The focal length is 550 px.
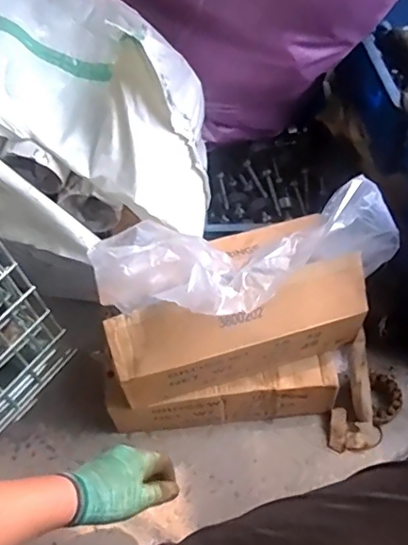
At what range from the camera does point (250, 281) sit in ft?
2.19

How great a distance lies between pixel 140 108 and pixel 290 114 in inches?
14.48

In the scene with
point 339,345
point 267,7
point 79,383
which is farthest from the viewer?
point 79,383

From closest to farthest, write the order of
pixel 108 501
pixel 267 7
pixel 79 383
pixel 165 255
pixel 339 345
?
pixel 108 501, pixel 165 255, pixel 267 7, pixel 339 345, pixel 79 383

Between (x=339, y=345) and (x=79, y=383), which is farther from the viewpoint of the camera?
(x=79, y=383)

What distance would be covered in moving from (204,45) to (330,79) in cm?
37.1

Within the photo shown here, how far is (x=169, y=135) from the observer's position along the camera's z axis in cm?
79.1

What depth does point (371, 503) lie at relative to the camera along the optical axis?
0.40 m

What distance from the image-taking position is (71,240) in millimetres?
862

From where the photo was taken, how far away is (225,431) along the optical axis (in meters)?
0.93

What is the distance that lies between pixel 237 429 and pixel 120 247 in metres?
0.42

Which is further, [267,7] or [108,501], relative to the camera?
[267,7]

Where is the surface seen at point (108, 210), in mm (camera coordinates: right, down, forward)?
(-147, -93, 882)

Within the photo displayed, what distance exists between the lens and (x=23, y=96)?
0.77 m

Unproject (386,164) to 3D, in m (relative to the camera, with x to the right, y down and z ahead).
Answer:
(0.310, -0.179, 0.932)

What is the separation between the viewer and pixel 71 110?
79.4 cm

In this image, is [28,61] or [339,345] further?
[339,345]

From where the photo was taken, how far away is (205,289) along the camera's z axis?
2.195 ft

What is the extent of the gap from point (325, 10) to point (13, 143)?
45.8cm

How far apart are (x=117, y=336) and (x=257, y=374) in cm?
25.5

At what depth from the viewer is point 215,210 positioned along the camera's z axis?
3.549 feet

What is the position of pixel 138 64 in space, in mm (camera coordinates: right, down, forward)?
(-77, -250, 699)
